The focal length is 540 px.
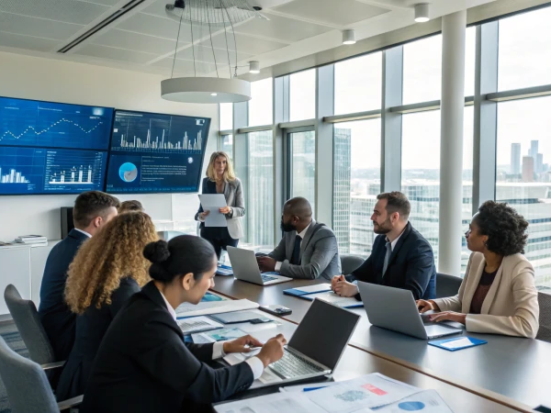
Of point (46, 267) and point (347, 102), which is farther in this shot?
point (347, 102)

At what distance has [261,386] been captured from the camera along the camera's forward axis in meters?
1.78

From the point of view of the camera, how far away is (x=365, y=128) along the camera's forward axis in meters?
5.98

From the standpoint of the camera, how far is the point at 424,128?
527cm

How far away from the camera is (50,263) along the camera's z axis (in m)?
2.80

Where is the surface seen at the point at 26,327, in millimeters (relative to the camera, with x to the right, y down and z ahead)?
(-1117, 543, 2515)

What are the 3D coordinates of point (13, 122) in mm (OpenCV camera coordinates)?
(-2788, -897, 5980)

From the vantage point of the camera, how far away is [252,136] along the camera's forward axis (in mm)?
7671

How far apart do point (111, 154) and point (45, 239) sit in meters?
1.30

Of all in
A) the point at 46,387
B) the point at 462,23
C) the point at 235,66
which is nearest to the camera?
the point at 46,387

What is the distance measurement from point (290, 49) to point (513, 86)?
2.28 meters

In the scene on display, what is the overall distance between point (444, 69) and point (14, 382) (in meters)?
3.98

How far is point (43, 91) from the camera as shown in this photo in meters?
6.31

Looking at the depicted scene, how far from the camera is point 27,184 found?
6.20m

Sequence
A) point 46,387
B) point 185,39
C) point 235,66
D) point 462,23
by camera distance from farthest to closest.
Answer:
point 235,66, point 185,39, point 462,23, point 46,387

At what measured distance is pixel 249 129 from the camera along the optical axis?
7.54m

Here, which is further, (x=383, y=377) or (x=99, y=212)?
(x=99, y=212)

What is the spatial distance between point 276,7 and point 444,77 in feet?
4.96

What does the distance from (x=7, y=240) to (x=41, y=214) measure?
0.45 m

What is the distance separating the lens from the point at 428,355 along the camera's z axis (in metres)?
2.09

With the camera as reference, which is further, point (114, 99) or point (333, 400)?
point (114, 99)

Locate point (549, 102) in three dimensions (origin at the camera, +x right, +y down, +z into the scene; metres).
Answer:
(2.19, -0.83, 4.20)

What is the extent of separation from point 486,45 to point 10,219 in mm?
5262
